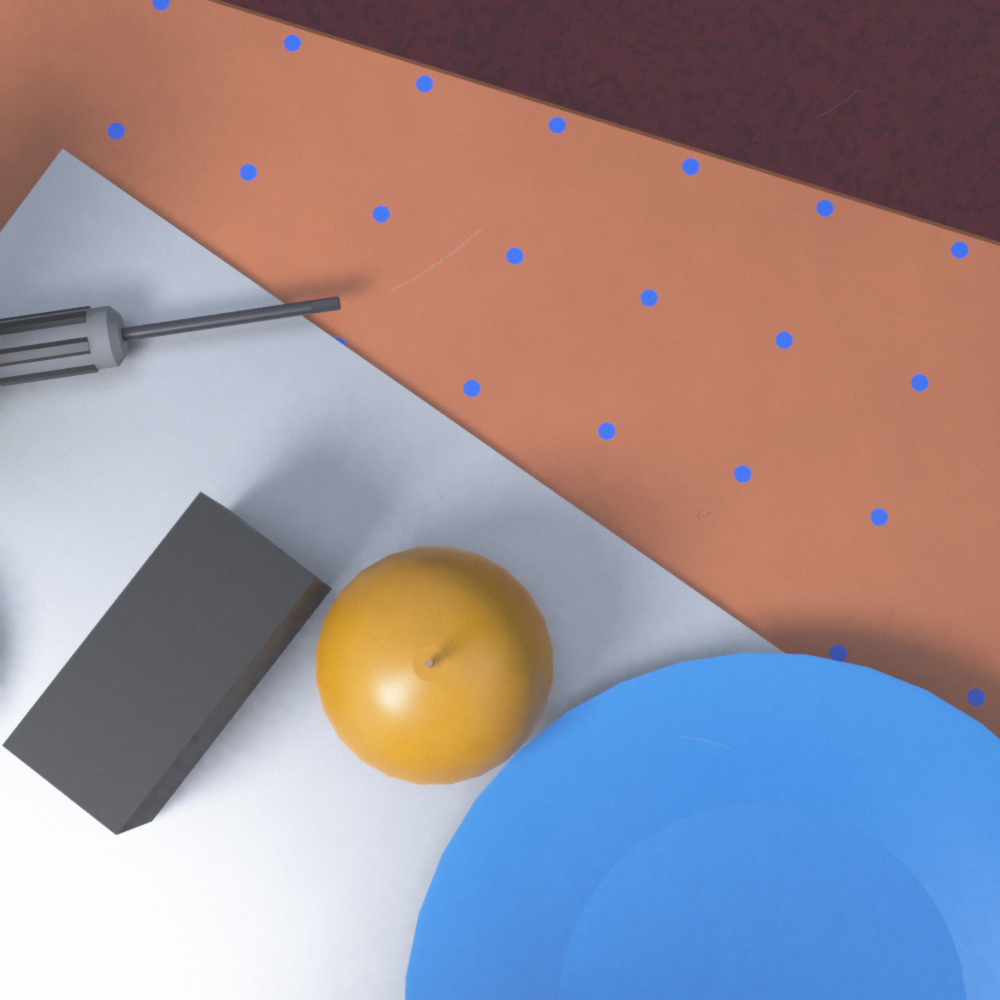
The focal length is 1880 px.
please estimate depth for the spot at pixel 211,603
0.591 m
What's the camera depth reading for the block at 166,667?
0.590 m
Could you estimate how far the spot at pixel 171,727 is from the camera?
0.588 m
I'd like to know the distance between the block at 166,667 and the screwdriver at 107,337.
0.122 m
